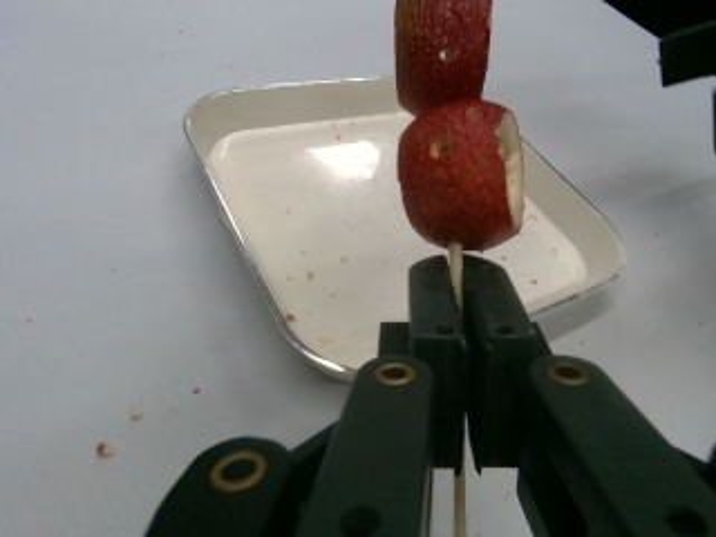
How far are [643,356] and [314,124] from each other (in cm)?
17.9

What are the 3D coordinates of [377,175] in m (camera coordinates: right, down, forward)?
(0.009, -0.042, 0.221)

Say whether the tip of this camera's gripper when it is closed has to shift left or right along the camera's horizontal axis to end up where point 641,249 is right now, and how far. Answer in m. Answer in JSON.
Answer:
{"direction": "right", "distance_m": 0.119}

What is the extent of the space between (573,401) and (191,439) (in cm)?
10.9

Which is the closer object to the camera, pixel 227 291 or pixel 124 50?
pixel 227 291

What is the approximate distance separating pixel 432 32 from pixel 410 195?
0.03 metres

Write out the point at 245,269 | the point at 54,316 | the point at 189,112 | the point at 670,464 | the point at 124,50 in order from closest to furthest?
1. the point at 670,464
2. the point at 54,316
3. the point at 245,269
4. the point at 189,112
5. the point at 124,50

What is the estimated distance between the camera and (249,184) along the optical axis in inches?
7.99

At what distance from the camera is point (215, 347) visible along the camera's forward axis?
15.5 cm

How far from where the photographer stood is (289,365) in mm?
155

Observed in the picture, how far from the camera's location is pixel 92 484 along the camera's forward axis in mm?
126

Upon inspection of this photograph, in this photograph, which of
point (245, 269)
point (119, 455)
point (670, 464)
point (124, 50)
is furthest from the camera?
point (124, 50)

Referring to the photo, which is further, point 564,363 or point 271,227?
point 271,227

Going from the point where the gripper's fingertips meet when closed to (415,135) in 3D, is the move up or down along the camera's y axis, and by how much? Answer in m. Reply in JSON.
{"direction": "up", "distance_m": 0.033}

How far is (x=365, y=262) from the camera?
0.18 m

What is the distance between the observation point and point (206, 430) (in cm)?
13.8

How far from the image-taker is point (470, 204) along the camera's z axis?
0.09 metres

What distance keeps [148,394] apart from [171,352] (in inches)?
0.56

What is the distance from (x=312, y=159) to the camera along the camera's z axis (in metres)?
0.22

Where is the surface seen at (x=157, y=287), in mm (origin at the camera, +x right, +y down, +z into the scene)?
(-65, 6, 166)

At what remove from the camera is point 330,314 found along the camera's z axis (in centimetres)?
16.8

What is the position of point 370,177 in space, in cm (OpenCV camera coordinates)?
(0.6, -4.1, 21.9)

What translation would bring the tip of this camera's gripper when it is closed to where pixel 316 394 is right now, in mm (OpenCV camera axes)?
(-33, 31, 38)

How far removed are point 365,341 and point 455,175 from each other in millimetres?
87

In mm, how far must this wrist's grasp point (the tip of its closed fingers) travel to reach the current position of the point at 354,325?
59

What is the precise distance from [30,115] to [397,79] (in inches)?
7.12

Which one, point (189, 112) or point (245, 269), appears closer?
point (245, 269)
